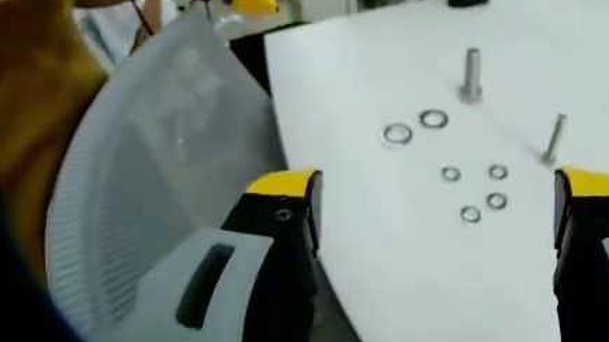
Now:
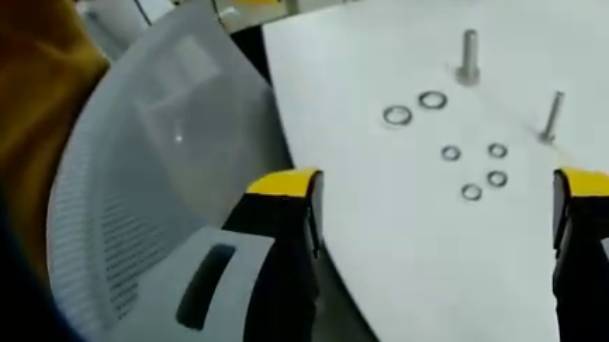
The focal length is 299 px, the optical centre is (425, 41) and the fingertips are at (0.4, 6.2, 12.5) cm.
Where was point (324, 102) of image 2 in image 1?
[324, 117]
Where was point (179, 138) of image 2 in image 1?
[179, 150]
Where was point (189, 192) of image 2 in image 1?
[188, 204]
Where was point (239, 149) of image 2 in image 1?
[239, 163]
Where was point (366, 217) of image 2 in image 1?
[364, 238]
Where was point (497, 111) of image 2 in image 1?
[498, 131]
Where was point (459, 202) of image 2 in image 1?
[458, 224]
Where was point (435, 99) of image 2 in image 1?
[436, 117]
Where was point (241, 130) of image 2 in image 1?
[240, 143]
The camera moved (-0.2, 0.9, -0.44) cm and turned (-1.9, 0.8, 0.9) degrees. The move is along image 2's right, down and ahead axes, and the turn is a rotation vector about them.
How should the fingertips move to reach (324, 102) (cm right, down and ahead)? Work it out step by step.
Match in image 1: (324, 117)
Lens distortion: small
Without the rotation = (324, 117) rotated by (1.9, -0.8, -0.9) degrees = (321, 108)
Disparity in y = 108 − 102 = 6 px, too small to triangulate
Depth by eye ≈ 34.0 cm
Right of the camera ≈ -12.2 cm
Down from the camera ≈ 7.3 cm
From the fingertips = (right, down, depth) − fingertips = (-12.2, 7.3, 34.0) − (0.4, 6.2, 12.5) = (-12.6, 1.1, 21.5) cm
Would closing now pinch that exact spot? no
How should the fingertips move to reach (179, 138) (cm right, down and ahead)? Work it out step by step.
Match in image 1: (179, 150)
Lens distortion: too large to triangulate
Depth by eye ≈ 19.8 cm
Right of the camera ≈ -23.2 cm
Down from the camera ≈ 9.1 cm
From the fingertips = (right, down, depth) − fingertips = (-23.2, 9.1, 19.8) − (0.4, 6.2, 12.5) = (-23.6, 2.9, 7.3) cm
Would closing now pinch that exact spot? no
